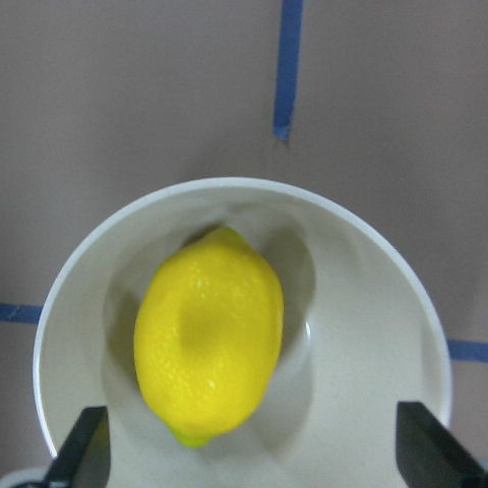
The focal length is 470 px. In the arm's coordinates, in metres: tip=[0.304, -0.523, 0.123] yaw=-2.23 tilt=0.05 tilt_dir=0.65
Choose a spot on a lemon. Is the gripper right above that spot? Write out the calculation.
Lemon: pixel (208, 320)
Where the gripper would land: (247, 367)
Error right in the picture ≈ -0.016 m
Error up in the picture ≈ 0.021 m
Picture right, in the arm's axes = (cos(yaw), sin(yaw)) = (cos(-2.23), sin(-2.23)) = (-0.612, -0.790)
Picture up, in the arm's axes = (-sin(yaw), cos(yaw)) = (0.790, -0.612)
Move = error right × picture right + error up × picture up = -0.016 × (-0.612, -0.790) + 0.021 × (0.790, -0.612) = (0.026, 0.000) m
Goal = tip + move = (0.304, -0.523) + (0.026, 0.000) = (0.330, -0.523) m
Distance to move = √(0.026² + 0.000²) = 0.026 m
Lined up (within 0.02 m)? 0.026 ≥ 0.02, so no
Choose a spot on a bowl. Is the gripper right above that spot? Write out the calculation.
Bowl: pixel (365, 348)
Where the gripper would land: (247, 367)
Error right in the picture ≈ 0.057 m
Error up in the picture ≈ 0.000 m
Picture right, in the arm's axes = (cos(yaw), sin(yaw)) = (cos(-2.23), sin(-2.23)) = (-0.612, -0.790)
Picture up, in the arm's axes = (-sin(yaw), cos(yaw)) = (0.790, -0.612)
Move = error right × picture right + error up × picture up = 0.057 × (-0.612, -0.790) + 0.000 × (0.790, -0.612) = (-0.035, -0.045) m
Goal = tip + move = (0.304, -0.523) + (-0.035, -0.045) = (0.269, -0.568) m
Distance to move = √((-0.035)² + (-0.045)²) = 0.057 m
Lined up (within 0.02 m)? 0.057 ≥ 0.02, so no
